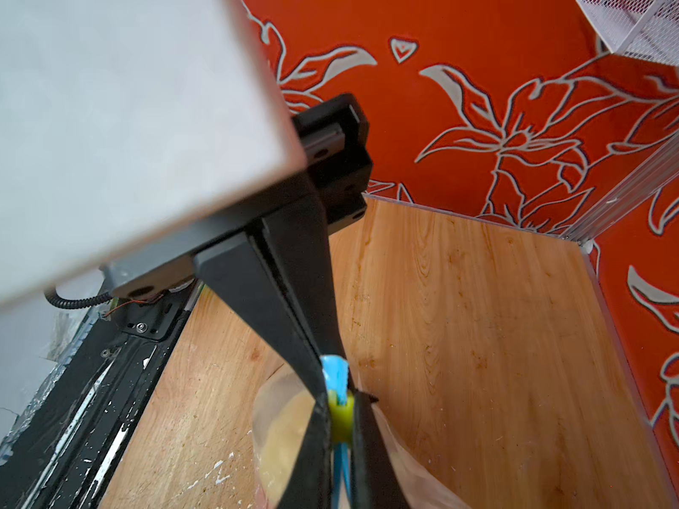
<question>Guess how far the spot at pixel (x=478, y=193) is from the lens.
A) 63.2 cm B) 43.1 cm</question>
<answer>A) 63.2 cm</answer>
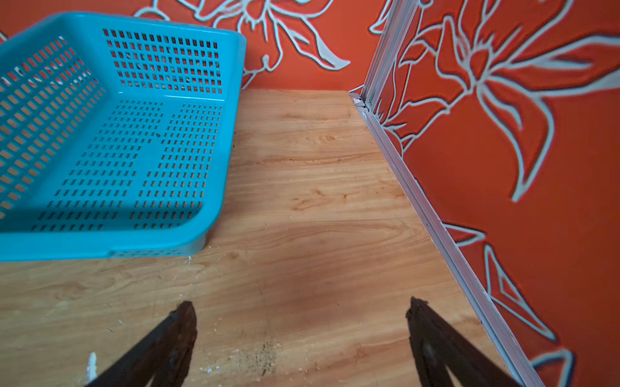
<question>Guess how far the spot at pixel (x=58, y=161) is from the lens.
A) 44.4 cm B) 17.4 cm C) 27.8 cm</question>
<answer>C) 27.8 cm</answer>
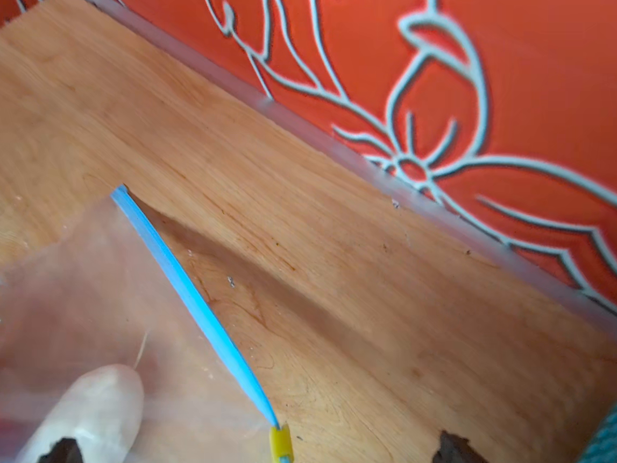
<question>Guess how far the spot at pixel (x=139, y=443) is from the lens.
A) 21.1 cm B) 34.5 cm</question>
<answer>A) 21.1 cm</answer>
